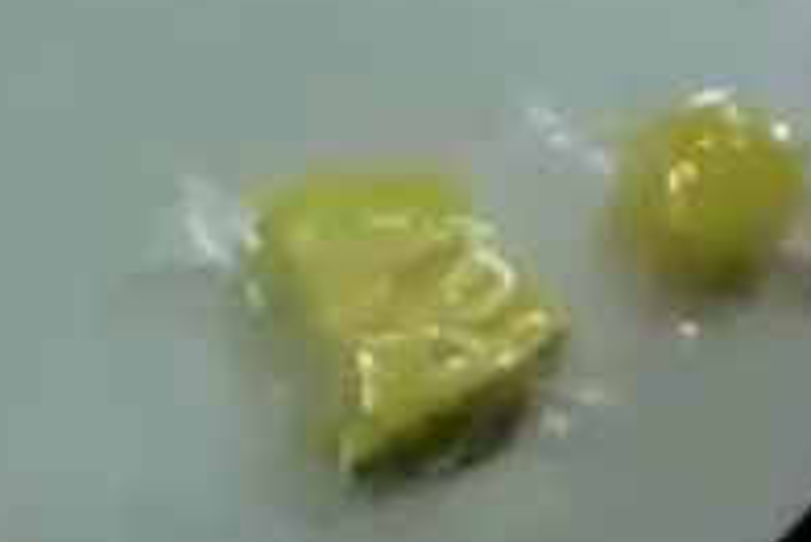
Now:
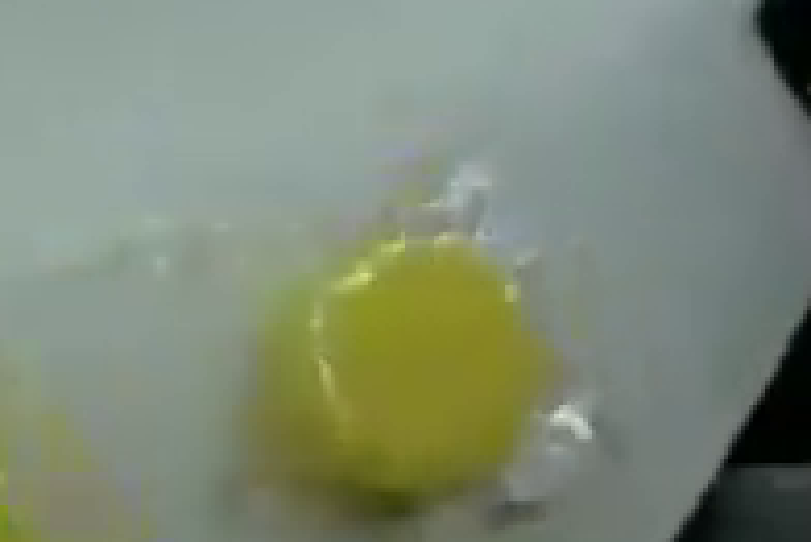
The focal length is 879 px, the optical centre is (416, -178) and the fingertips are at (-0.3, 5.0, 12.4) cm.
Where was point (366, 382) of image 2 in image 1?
[701, 185]
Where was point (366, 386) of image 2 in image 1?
[700, 189]
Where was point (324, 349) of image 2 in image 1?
[673, 165]
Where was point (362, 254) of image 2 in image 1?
[673, 117]
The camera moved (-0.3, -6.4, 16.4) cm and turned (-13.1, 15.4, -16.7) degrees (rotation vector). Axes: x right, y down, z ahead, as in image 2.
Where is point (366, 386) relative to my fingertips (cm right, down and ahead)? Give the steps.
Same point in image 1: (700, 189)
Lens distortion: too large to triangulate
Estimated depth ≈ 18.9 cm
Right of the camera ≈ -1.3 cm
Down from the camera ≈ 14.3 cm
Offset = (right, down, depth) − fingertips = (-1.3, 14.3, 18.9) − (-0.3, 5.0, 12.4) = (-1.0, 9.3, 6.5) cm
Between the fingers? no
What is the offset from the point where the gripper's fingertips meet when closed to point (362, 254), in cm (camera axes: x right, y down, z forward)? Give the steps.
Same point in image 1: (673, 117)
Lens distortion: large, but it mostly cancels out here
Corrected for the turn = (673, 117) rotated by (13.1, -15.4, 16.7) degrees = (366, -75)
Disparity in y = -75 − 254 = -329 px
Pixels from centre = -75 − (-178) = 103 px
Depth = (focal length × move down − pixels from centre × move ahead) ÷ disparity = (879 × (-6.4) − 103 × 16.4) ÷ (-329) = (-5625.6 − 1689.2) ÷ (-329) = -7314.8 ÷ (-329) = 22.2 cm
Right of the camera ≈ -1.5 cm
Down from the camera ≈ 11.9 cm
Offset = (right, down, depth) − fingertips = (-1.5, 11.9, 22.2) − (-0.3, 5.0, 12.4) = (-1.2, 6.9, 9.8) cm
Between the fingers? no
